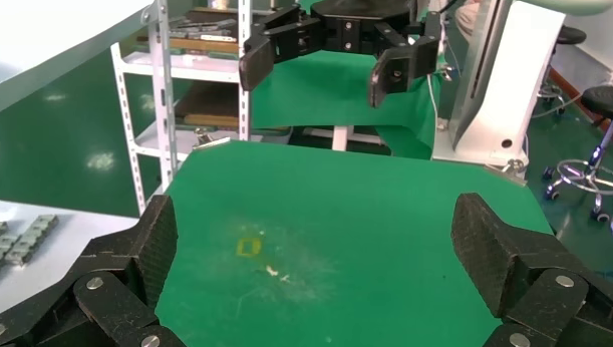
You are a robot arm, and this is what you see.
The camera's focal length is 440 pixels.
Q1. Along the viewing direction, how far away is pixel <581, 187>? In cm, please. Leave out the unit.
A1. 246.8

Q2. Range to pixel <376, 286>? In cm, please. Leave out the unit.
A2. 56.9

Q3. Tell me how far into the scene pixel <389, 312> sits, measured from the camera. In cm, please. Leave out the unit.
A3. 53.4

